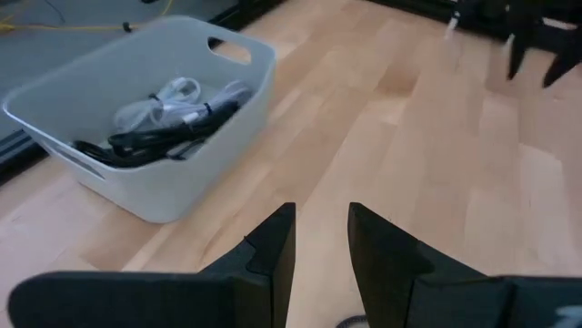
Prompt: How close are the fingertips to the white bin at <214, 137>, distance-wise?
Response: about 6.6 in

